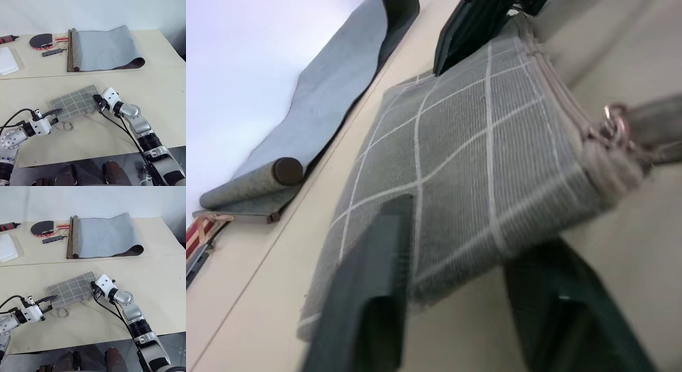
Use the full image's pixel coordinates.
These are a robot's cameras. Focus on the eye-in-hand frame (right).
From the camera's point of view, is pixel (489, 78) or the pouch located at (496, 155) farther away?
Pixel (489, 78).
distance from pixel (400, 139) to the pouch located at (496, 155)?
~2.9 inches.
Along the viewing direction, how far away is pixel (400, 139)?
~6.1 inches.
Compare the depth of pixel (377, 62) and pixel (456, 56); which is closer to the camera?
Pixel (456, 56).
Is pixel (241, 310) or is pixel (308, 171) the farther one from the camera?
Pixel (308, 171).
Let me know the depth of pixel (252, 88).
~22.1 inches.
